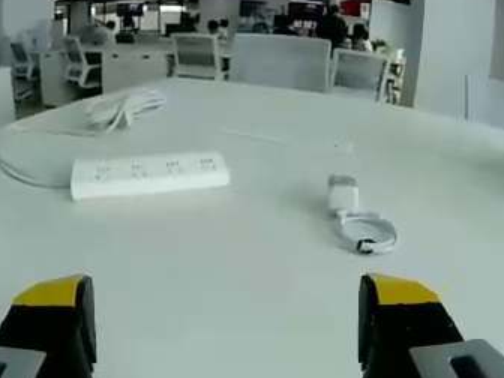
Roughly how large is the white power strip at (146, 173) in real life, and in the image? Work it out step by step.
Actual size ≈ 19.8 cm
Opposite edges: (71, 180), (225, 167)
Size in the image = √((225 − 71)² + (180 − 167)²) = 155 px
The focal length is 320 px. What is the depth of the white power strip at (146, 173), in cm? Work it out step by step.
Depth = focal length × actual size ÷ size in the image = 320 × 19.8 ÷ 155 = 40.9 cm
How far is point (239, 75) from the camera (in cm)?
144.4
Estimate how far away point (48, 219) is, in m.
0.313
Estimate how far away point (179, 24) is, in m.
4.952
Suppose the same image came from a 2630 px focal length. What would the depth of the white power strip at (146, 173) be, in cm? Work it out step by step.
Depth = focal length × actual size ÷ size in the image = 2630 × 19.8 ÷ 155 = 336.0 cm
